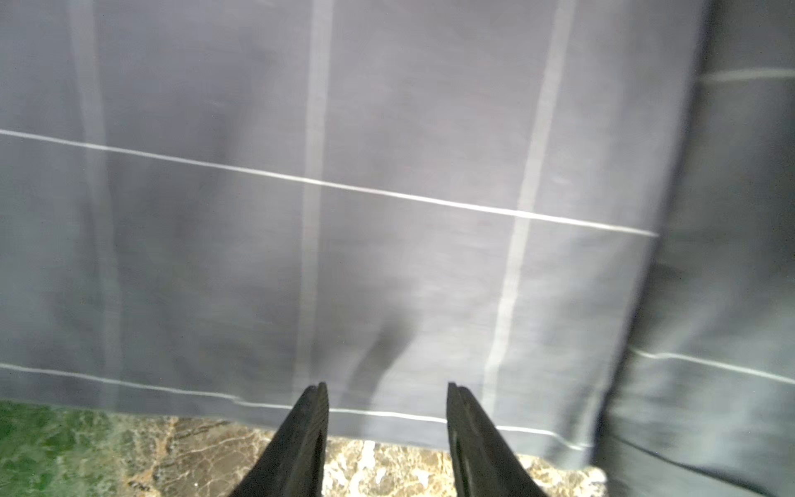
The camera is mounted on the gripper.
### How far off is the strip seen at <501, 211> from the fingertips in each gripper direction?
Right 4.3 centimetres, up 4.9 centimetres, forward 4.1 centimetres

